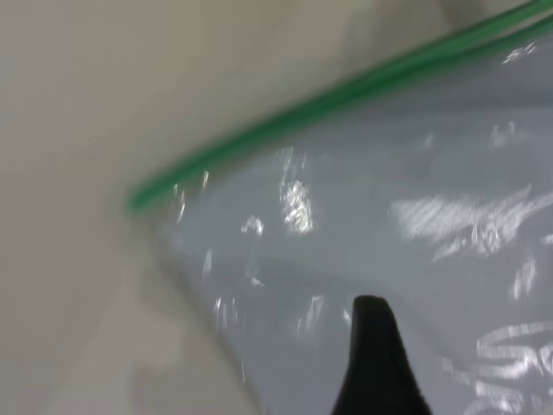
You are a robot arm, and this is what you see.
Distance, the bag at 389,199 to the spot at pixel 262,36?
(A) 13.1 centimetres (B) 23.0 centimetres (C) 7.4 centimetres
Answer:
(A) 13.1 centimetres
What's the range from the camera to the bag at 389,199?
(A) 14.6 centimetres (B) 33.0 centimetres (C) 22.0 centimetres
Answer:
(B) 33.0 centimetres
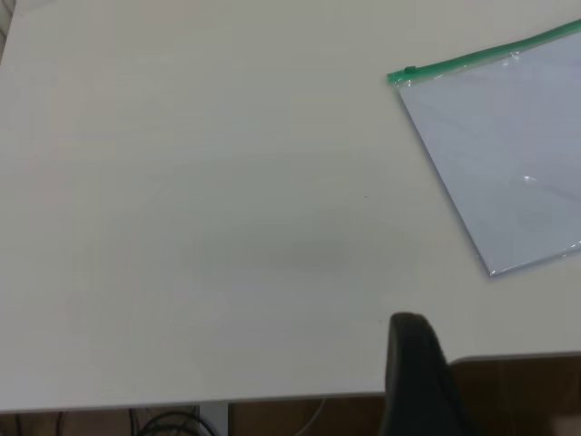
Distance, the bag at 508,154 to the spot at pixel 361,115?
(A) 14.7 centimetres (B) 7.1 centimetres
Answer:
(A) 14.7 centimetres
What's the range from the camera to the bag at 508,154?
(A) 24.9 centimetres (B) 54.0 centimetres
Answer:
(B) 54.0 centimetres
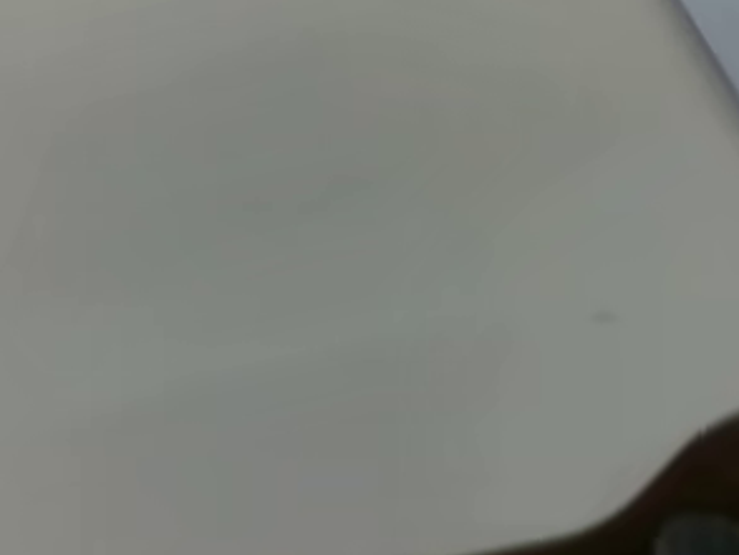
Distance, the spot at pixel 442,339 to the spot at pixel 361,354?
(A) 2.5 centimetres (B) 4.9 centimetres
Answer:
(A) 2.5 centimetres
What's the range from the camera to the spot at pixel 422,409?
(A) 98.1 centimetres (B) 67.5 centimetres (C) 31.9 centimetres (D) 46.4 centimetres
Answer:
(D) 46.4 centimetres
